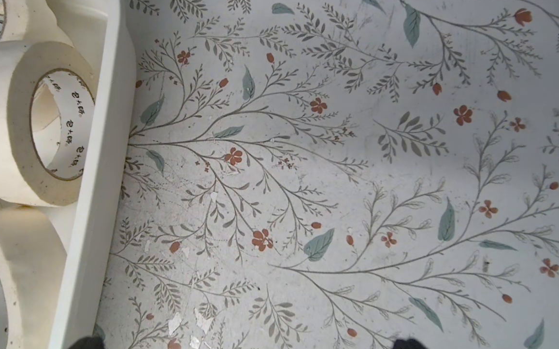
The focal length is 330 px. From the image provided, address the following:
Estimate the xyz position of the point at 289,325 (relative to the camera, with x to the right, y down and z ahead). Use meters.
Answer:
(0.006, 0.121, 0.284)

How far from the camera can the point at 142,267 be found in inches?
11.30

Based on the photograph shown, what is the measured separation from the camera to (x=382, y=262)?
292 millimetres

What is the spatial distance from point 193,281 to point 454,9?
34.0 cm

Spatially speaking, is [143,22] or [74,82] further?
[143,22]

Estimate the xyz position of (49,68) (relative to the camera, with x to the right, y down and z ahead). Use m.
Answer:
(-0.163, -0.070, 0.214)

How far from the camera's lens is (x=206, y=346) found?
0.918 feet

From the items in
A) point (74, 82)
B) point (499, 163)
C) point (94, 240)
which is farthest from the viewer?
point (499, 163)

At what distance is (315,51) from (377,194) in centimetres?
13.8

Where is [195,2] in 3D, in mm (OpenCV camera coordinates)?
(-86, -163, 322)

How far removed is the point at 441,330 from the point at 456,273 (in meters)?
0.046

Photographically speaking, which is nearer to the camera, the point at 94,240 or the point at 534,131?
the point at 94,240

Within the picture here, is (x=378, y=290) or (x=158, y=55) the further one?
(x=158, y=55)

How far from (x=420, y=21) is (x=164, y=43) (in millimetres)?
248

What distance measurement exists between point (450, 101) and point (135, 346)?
0.350m

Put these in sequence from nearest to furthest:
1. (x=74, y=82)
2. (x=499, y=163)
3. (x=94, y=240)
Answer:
(x=94, y=240) < (x=74, y=82) < (x=499, y=163)

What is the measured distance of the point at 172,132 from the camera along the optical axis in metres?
0.304

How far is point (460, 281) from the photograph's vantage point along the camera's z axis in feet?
0.955

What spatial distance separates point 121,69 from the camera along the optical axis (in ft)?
0.774

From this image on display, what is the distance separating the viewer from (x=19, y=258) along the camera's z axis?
0.197 meters

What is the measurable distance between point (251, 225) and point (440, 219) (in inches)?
6.48

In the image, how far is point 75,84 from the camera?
0.260 metres

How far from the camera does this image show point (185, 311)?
0.929ft
